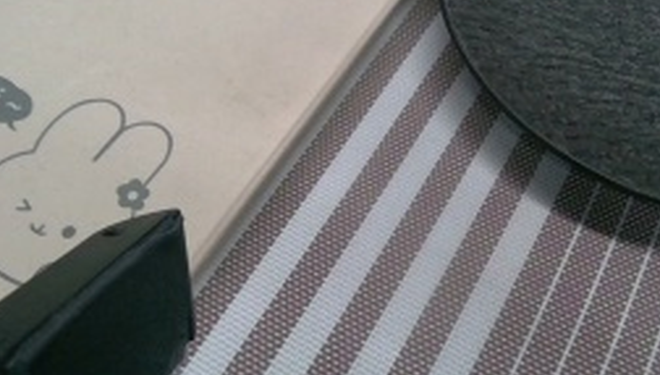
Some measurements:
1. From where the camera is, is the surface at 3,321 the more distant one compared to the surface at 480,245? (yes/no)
no
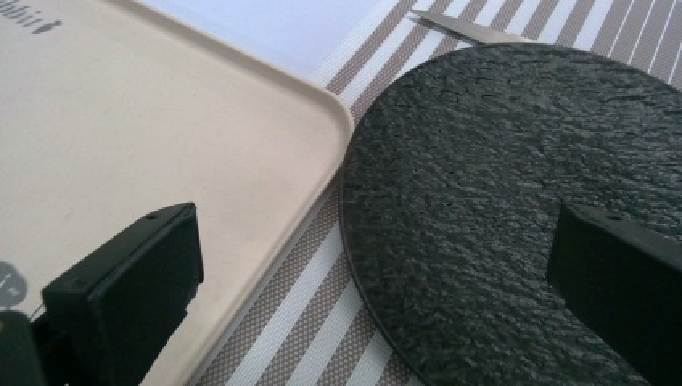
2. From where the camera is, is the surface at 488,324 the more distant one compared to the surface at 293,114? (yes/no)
no
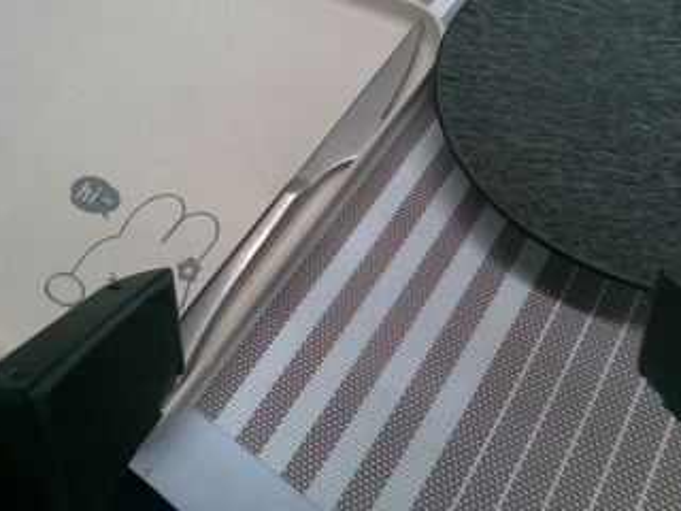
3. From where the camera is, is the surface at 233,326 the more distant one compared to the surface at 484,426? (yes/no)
yes
